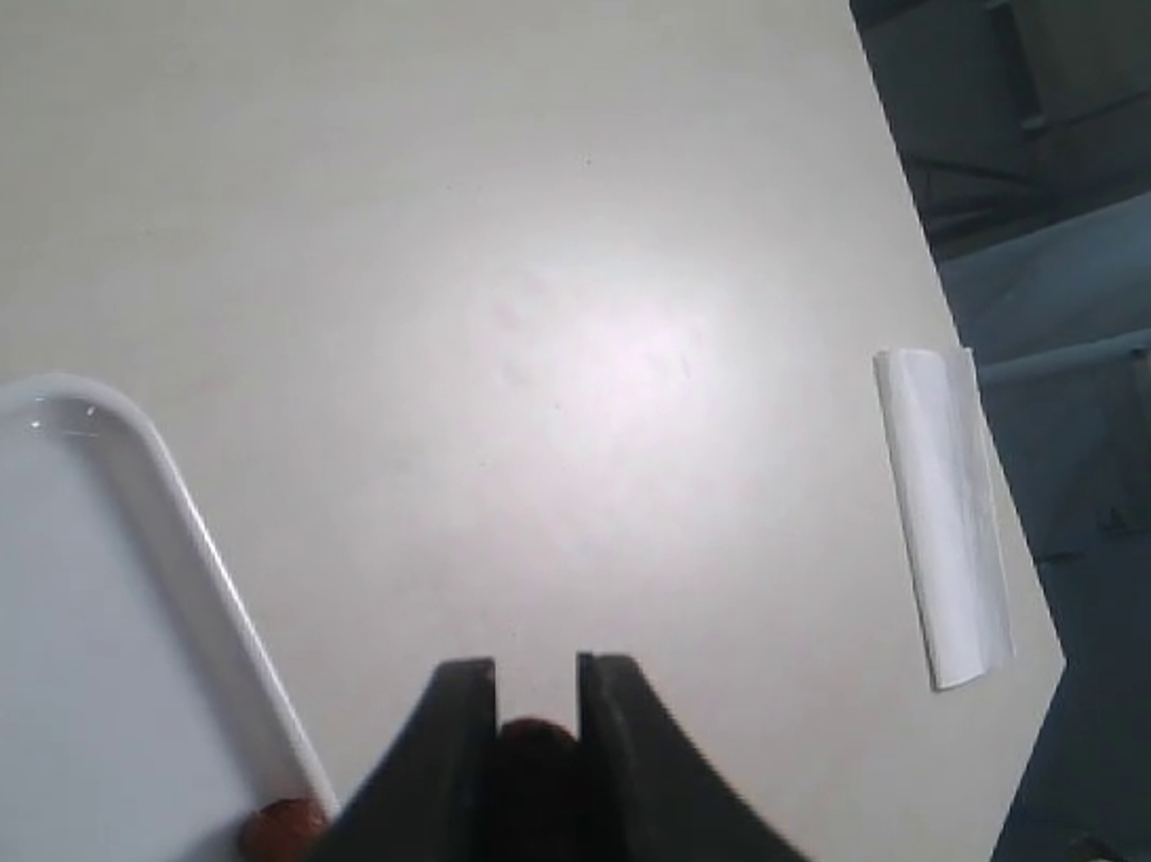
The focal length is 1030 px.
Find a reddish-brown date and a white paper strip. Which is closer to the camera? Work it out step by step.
Reddish-brown date: at (536, 751), depth: about 11.3 cm
White paper strip: at (947, 517), depth: about 75.8 cm
Compare the depths: 11.3 < 75.8
Closer: reddish-brown date
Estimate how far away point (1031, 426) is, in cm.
196.7
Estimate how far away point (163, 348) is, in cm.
32.9
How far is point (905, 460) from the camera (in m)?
0.731
